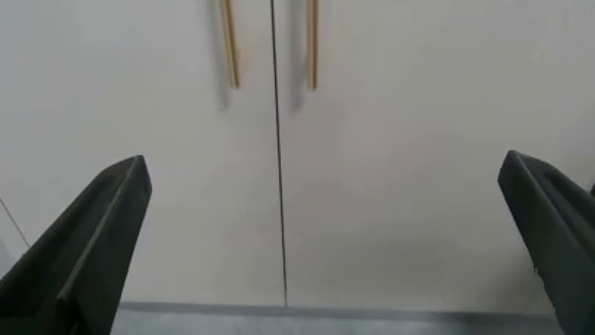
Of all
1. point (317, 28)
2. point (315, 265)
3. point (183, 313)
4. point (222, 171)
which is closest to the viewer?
point (317, 28)

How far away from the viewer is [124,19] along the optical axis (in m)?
0.466

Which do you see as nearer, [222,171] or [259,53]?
[259,53]

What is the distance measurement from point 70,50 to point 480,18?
1.354 feet

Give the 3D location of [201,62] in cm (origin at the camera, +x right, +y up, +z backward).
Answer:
(-10.2, 11.0, -49.7)

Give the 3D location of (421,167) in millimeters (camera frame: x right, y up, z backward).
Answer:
(155, -1, -593)

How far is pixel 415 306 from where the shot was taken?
2.712 ft

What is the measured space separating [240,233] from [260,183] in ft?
0.367

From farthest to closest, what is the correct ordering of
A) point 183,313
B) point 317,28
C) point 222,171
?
1. point 183,313
2. point 222,171
3. point 317,28

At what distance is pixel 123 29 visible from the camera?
1.554 feet

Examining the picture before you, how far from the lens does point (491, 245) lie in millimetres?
700

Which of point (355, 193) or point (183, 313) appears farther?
point (183, 313)

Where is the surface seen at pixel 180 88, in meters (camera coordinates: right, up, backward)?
(-0.129, 0.086, -0.520)

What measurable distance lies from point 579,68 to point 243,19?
1.144 ft

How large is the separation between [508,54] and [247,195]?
35.4cm

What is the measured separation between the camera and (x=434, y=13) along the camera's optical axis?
1.494 ft

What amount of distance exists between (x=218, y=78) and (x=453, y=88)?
0.253 meters

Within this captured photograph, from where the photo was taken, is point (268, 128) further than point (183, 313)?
No

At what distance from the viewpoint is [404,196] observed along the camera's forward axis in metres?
0.631

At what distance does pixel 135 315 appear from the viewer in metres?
0.962

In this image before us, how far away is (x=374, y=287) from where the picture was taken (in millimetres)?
787

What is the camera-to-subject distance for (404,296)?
802mm

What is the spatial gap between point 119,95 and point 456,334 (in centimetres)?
76.3
